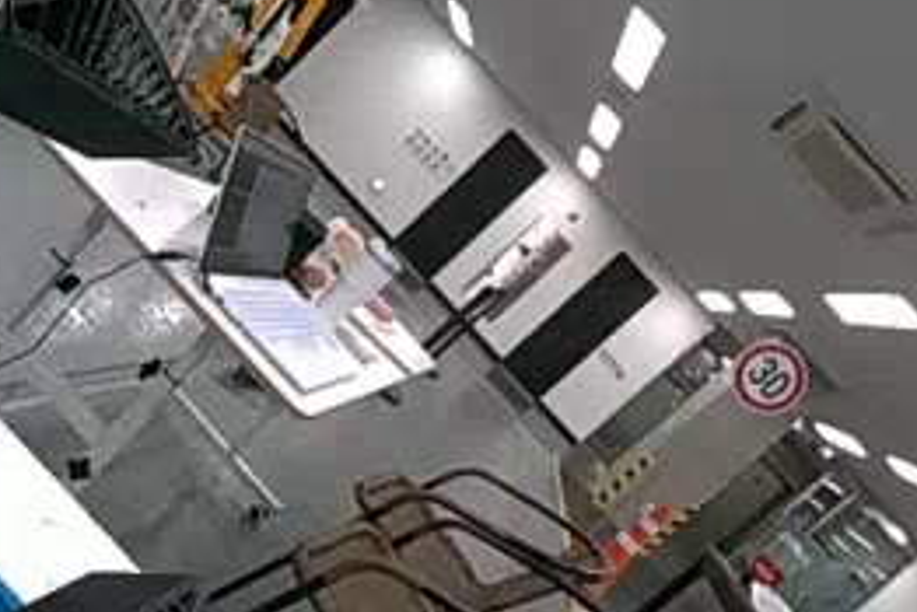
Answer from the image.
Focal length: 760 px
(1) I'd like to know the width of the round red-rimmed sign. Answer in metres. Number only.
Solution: 0.44
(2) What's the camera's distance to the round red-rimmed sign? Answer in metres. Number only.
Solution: 4.73
